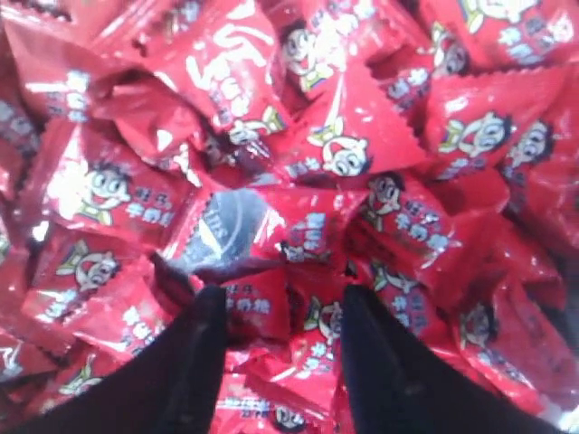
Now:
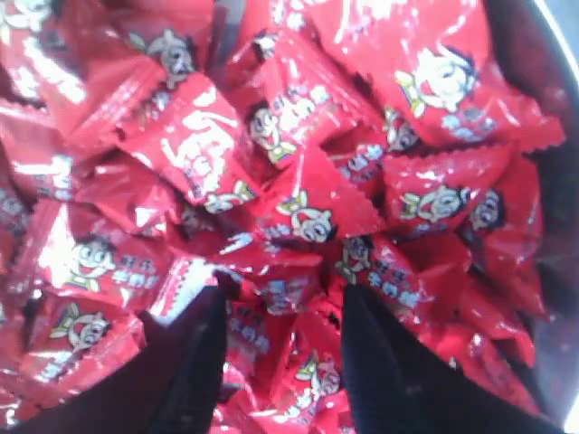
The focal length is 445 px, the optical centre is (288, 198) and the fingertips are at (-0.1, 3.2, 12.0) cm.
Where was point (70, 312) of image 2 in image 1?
[78, 249]
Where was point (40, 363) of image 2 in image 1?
[44, 302]
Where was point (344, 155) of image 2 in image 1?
[384, 81]
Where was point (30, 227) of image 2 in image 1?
[40, 149]
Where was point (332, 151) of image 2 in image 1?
[374, 73]
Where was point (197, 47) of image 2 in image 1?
out of view
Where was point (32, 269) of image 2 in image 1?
[40, 197]
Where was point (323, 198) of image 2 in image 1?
[360, 125]
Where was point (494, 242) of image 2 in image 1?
[536, 178]
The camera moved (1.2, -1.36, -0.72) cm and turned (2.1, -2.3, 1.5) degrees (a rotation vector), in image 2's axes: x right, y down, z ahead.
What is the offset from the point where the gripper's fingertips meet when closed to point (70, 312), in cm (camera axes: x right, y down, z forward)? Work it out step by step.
Same point in image 1: (78, 249)
Lens distortion: small
Without the rotation = (78, 249) rotated by (-2.1, 2.3, -1.5) degrees = (100, 270)
Parallax in y = 270 − 312 = -42 px
Pixels from centre = 270 − 198 = 72 px
Depth = (focal length × move down − pixels from centre × move ahead) / parallax = (445 × (-1.36) − 72 × (-0.72)) / (-42) = (-605.2 − (-51.84)) / (-42) = -553.36 / (-42) = 13.2 cm
Right of the camera = (x − centre x) × depth / focal length = (70 − 288) × 13.2 / 445 = -6.5 cm
Down from the camera = (y − centre y) × depth / focal length = (312 − 198) × 13.2 / 445 = 3.4 cm
Offset = (right, down, depth) − fingertips = (-6.5, 3.4, 13.2) − (-0.1, 3.2, 12.0) = (-6.4, 0.2, 1.2) cm
Between the fingers? no
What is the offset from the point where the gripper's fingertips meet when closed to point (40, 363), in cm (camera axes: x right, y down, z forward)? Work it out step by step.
Same point in image 1: (44, 302)
Lens distortion: small
Without the rotation = (44, 302) rotated by (-2.1, 2.3, -1.5) degrees = (68, 323)
Parallax in y = 323 − 363 = -40 px
Pixels from centre = 323 − 198 = 125 px
Depth = (focal length × move down − pixels from centre × move ahead) / parallax = (445 × (-1.36) − 125 × (-0.72)) / (-40) = (-605.2 − (-90)) / (-40) = -515.2 / (-40) = 12.9 cm
Right of the camera = (x − centre x) × depth / focal length = (40 − 288) × 12.9 / 445 = -7.2 cm
Down from the camera = (y − centre y) × depth / focal length = (363 − 198) × 12.9 / 445 = 4.8 cm
Offset = (right, down, depth) − fingertips = (-7.2, 4.8, 12.9) − (-0.1, 3.2, 12.0) = (-7.1, 1.6, 0.9) cm
Between the fingers? no
